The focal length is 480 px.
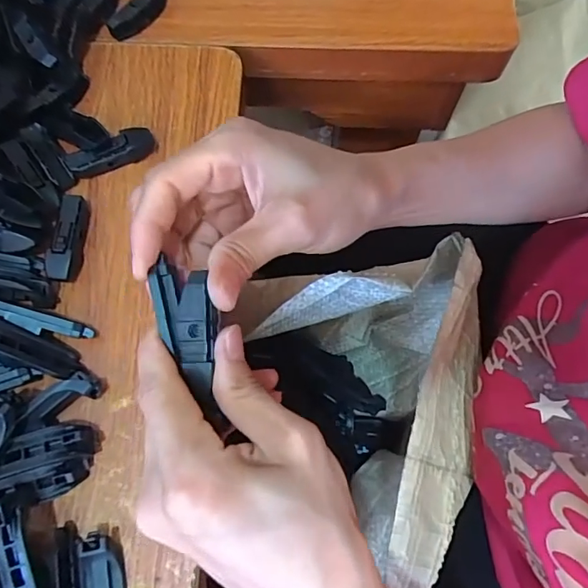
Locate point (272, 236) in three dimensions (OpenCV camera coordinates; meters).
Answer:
(-0.009, -0.024, 0.204)

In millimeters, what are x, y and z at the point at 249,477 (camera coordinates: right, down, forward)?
(-15, 61, 160)

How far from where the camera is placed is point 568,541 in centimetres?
18.6

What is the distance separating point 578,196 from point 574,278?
0.170ft

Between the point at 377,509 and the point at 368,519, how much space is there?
0.010 m

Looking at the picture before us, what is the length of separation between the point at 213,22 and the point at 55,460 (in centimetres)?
31.1

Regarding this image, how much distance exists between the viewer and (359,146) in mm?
519

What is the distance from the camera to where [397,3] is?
0.366m

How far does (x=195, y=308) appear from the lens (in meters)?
0.194

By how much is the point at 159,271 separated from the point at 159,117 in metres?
0.173

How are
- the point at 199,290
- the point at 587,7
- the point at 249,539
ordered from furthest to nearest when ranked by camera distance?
the point at 587,7, the point at 199,290, the point at 249,539

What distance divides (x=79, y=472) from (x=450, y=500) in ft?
0.661

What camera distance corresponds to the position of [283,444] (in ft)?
0.568

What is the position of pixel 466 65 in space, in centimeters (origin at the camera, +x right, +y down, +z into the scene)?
(12.9, -17.1, 36.2)

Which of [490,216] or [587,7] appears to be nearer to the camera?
[490,216]

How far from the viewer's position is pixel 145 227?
0.642ft

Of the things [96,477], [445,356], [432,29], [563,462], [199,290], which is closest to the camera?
[199,290]

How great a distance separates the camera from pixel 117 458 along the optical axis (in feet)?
0.850

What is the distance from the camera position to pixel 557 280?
321 millimetres

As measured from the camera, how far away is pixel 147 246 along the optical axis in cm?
19.6

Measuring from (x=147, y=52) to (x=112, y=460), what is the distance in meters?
0.276

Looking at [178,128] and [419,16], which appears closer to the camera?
[178,128]

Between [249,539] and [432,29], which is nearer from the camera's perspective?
[249,539]
